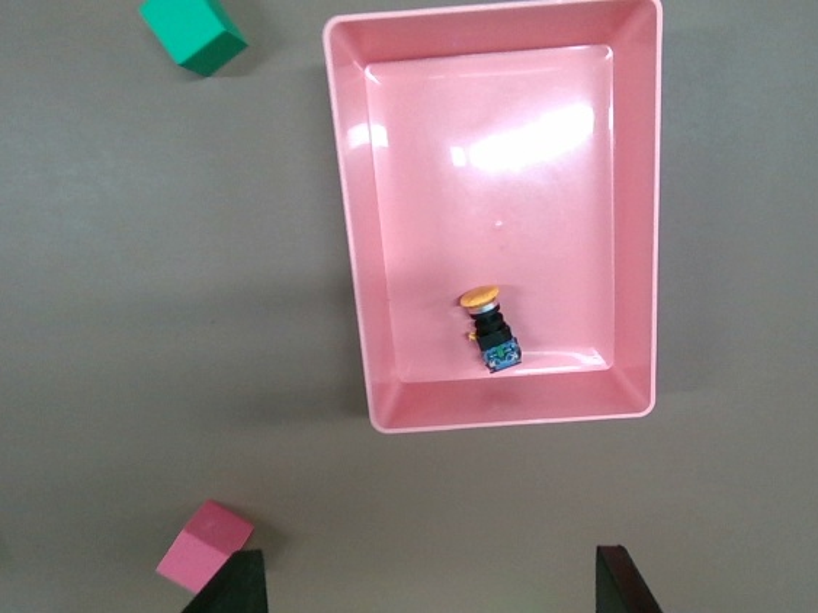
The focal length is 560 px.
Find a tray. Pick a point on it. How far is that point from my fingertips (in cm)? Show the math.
Where the fingertips would meet: at (431, 555), depth ~ 16.4 cm
Tray: at (356, 246), depth ~ 44.6 cm
Forward = object depth - fingertip depth = 44.6 - 16.4 = 28.2 cm
Right of the fingertips ~ -7.8 cm
Down from the fingertips ~ -14.3 cm
Total distance = sqrt(forward**2 + right**2 + down**2) = sqrt(28.2**2 + (-7.8)**2 + (-14.3)**2) = 32.6 cm
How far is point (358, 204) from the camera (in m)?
0.458
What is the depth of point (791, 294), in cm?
54.6
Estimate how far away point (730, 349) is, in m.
0.562
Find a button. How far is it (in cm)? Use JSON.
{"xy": [487, 327], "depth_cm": 52.9}
